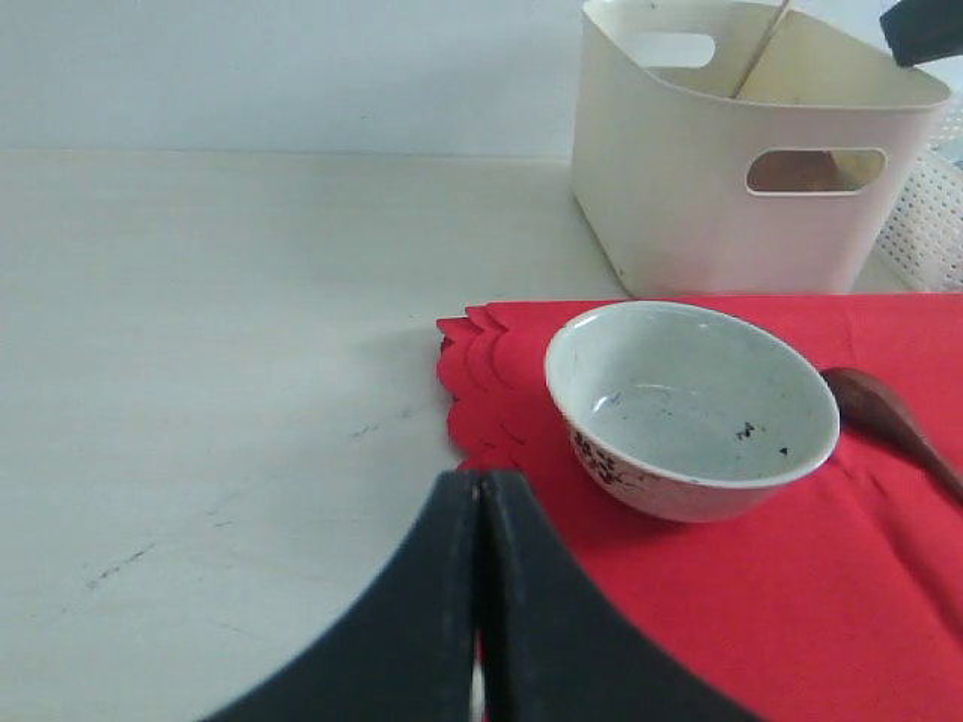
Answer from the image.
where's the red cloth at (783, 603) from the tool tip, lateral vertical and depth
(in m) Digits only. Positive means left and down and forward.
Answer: [-0.122, 0.140, 0.144]
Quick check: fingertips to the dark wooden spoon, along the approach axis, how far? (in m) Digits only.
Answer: 0.237
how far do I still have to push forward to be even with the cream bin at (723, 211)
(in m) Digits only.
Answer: 0.313
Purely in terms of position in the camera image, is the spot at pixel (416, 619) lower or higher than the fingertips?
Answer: lower
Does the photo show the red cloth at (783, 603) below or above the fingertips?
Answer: below
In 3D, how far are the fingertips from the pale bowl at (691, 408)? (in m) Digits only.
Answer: 0.299
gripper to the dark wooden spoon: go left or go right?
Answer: right
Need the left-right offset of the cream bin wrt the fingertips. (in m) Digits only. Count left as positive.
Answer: -0.135
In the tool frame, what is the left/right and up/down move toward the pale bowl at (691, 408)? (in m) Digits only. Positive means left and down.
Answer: [-0.112, 0.108]
